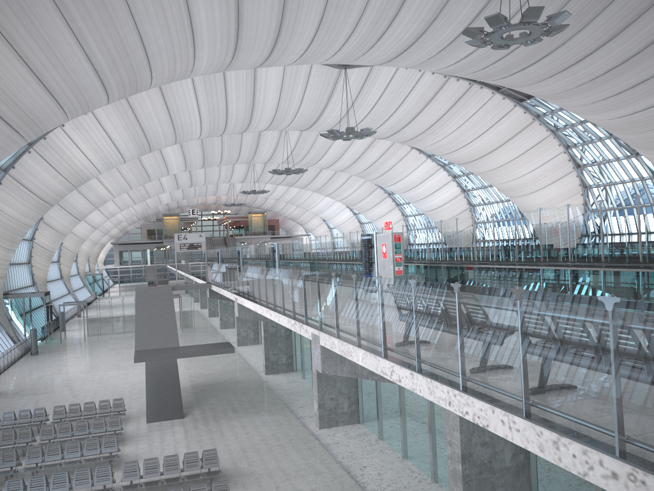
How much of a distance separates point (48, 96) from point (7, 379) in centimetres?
1737

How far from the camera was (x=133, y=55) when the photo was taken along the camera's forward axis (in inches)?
934

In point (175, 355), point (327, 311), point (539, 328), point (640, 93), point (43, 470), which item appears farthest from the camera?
point (640, 93)

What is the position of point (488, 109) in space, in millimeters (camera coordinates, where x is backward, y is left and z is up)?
(-45852, -13107, 10987)

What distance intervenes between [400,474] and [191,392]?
1350 cm

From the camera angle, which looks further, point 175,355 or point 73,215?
point 73,215

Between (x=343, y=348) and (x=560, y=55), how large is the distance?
27883mm

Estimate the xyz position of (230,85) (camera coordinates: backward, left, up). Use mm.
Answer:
(-39444, 6694, 11142)

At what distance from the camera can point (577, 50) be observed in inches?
1194

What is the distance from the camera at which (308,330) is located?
1094 cm

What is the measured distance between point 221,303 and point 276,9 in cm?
2993

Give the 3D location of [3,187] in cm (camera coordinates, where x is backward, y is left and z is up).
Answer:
(-3684, 2104, 380)

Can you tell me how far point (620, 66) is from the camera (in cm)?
3132

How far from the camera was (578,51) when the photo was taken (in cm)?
3044

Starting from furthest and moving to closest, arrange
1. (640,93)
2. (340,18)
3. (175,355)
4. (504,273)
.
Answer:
1. (640,93)
2. (340,18)
3. (175,355)
4. (504,273)

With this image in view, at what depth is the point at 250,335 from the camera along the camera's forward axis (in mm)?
39927

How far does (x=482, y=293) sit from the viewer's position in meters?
5.11

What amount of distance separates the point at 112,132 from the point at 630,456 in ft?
131

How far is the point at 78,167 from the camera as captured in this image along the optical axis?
40012 millimetres

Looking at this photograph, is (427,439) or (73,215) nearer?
(427,439)

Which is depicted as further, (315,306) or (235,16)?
(235,16)

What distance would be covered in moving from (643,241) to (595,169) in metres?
41.2

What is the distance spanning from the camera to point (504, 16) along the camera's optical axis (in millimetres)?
20264
